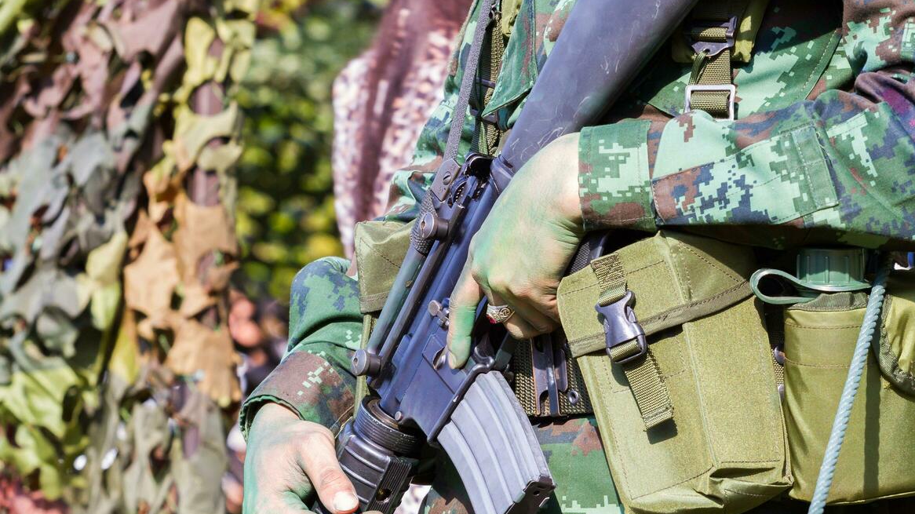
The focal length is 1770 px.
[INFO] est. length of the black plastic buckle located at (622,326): 0.04 metres
